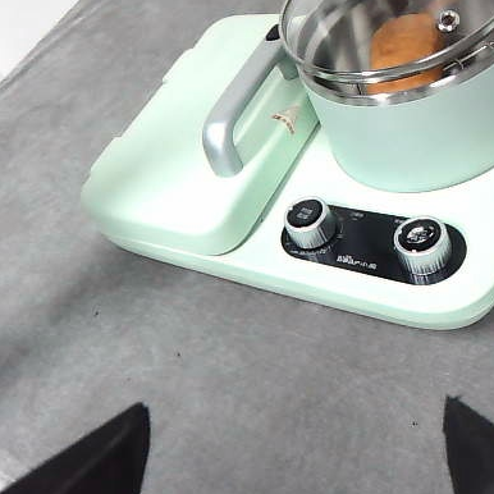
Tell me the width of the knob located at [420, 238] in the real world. The knob located at [420, 238] is approximately 0.034 m in width.
